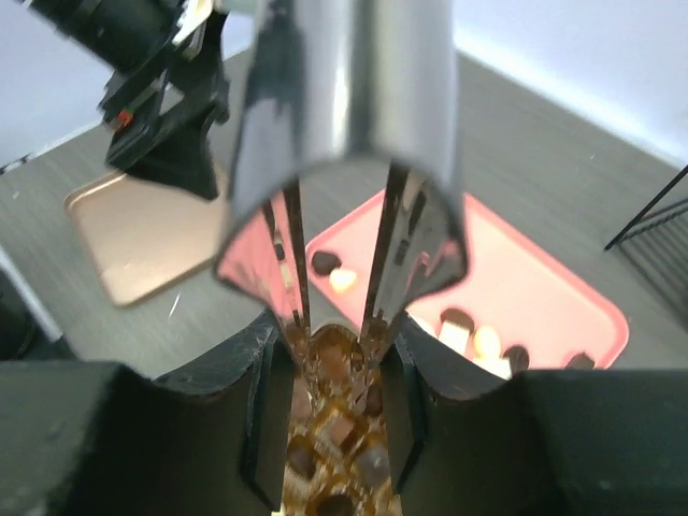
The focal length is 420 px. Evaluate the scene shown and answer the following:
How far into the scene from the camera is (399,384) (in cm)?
8.9

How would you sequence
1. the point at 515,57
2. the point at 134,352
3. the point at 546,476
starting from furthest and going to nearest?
the point at 515,57
the point at 134,352
the point at 546,476

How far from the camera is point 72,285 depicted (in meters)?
0.46

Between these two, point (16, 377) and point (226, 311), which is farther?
point (226, 311)

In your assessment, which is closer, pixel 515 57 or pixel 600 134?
pixel 600 134

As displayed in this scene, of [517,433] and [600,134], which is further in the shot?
[600,134]

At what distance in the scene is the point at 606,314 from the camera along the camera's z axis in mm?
446

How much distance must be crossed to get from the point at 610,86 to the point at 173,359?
0.68 metres

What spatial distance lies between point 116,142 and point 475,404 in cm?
29.9

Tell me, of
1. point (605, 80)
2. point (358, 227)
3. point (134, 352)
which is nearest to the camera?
point (134, 352)

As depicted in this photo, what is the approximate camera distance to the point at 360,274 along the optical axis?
46.8cm

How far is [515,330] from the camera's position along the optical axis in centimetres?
43.6

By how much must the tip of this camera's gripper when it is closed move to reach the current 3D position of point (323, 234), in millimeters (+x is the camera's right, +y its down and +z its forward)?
(-23, -44, 335)

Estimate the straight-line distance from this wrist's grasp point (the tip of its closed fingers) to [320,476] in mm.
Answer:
260

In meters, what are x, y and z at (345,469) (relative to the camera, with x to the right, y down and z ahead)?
(0.000, 0.176, 0.348)

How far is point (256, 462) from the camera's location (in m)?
0.08

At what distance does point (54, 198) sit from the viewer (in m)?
0.52

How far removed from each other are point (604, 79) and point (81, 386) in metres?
0.74

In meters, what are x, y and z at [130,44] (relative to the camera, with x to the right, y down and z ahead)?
(-0.128, -0.127, 0.248)

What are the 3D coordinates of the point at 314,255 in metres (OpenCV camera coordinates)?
(-0.035, -0.003, 0.469)

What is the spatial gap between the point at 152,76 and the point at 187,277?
0.25m

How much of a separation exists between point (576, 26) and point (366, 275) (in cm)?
47.6

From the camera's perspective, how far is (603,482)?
30 millimetres

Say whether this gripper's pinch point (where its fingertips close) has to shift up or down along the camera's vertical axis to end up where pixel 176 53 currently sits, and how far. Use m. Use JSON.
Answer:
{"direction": "up", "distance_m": 0.138}

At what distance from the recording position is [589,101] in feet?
2.08

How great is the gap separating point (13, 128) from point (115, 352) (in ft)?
1.29

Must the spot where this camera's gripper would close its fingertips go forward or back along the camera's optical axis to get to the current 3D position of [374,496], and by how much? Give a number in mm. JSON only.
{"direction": "forward", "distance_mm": 189}
